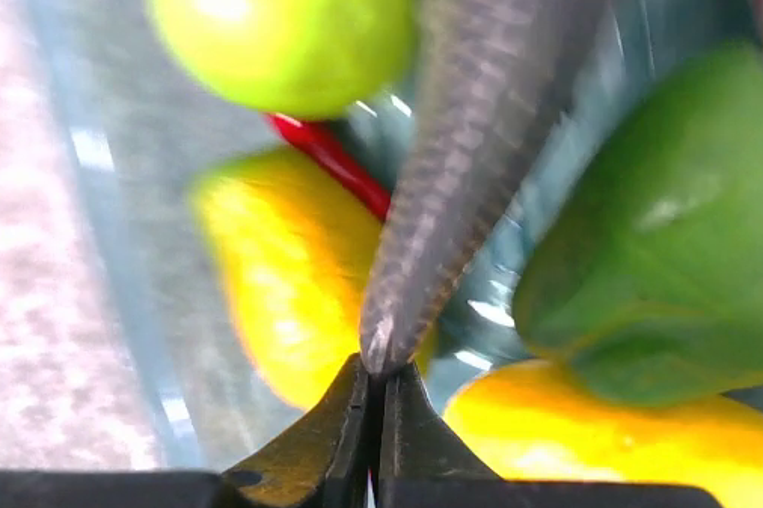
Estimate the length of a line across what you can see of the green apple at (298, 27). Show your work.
Real span: about 6.9 cm
Edges: (157, 27), (415, 27)
Apparent span = 415 - 157 = 258 px
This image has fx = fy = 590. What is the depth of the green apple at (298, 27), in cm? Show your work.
Depth = focal length * real span / apparent span = 590 * 6.9 / 258 = 15.8 cm
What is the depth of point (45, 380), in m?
0.41
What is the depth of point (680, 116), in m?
0.12
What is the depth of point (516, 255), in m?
0.22
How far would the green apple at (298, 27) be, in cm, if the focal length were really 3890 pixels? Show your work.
Depth = focal length * real span / apparent span = 3890 * 6.9 / 258 = 104.0 cm
